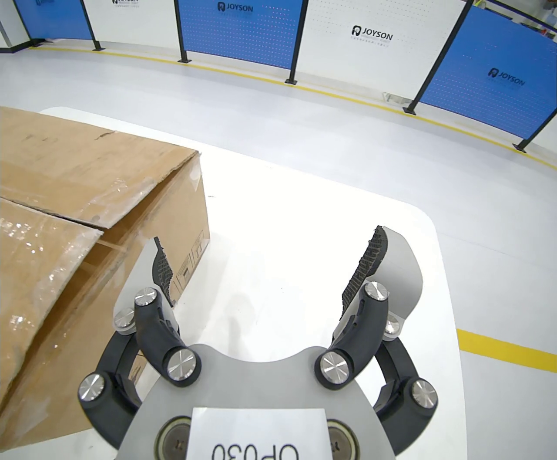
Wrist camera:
From where the camera is, is the spot at (x=320, y=135) the more distant one compared to the spot at (x=242, y=80)?
[1] No
[2] Yes
Answer:
1
depth from camera for the spot at (x=406, y=58)
[1] 3.77 metres
[2] 2.01 metres
Answer:
2
which is nearer, the spot at (x=222, y=148) or the spot at (x=341, y=69)
[1] the spot at (x=341, y=69)
[2] the spot at (x=222, y=148)
Answer:
2
Quick one: depth of the spot at (x=214, y=76)?
[1] 2.37 metres
[2] 4.62 metres
Answer:
1
